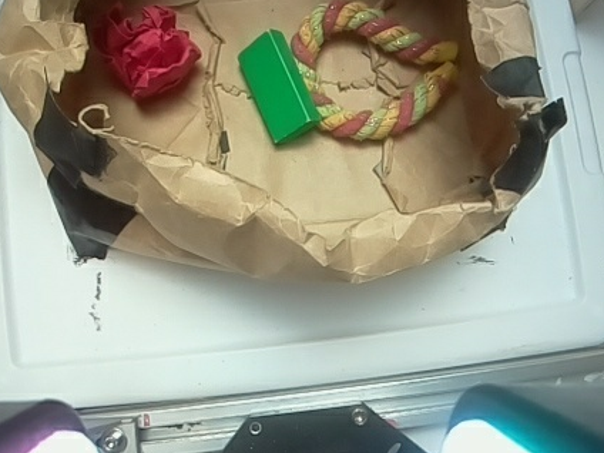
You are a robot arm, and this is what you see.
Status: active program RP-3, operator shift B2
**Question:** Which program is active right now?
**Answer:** The active program is RP-3.

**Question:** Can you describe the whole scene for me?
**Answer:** A brown paper container with crinkled, rolled-down edges and black tape on its sides sits on a white plastic surface. Inside it are a crumpled red item, a green block and a twisted ring in pink, yellow and green. Parts of the gripper and a metal rail show along the bottom of the view.

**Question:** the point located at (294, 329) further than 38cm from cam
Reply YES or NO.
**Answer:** NO

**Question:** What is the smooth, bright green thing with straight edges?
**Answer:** It is a green rectangular block.

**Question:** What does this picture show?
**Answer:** It shows an open brown paper bag on a white surface, holding a crumpled red item, a green block and a colourful twisted ring.

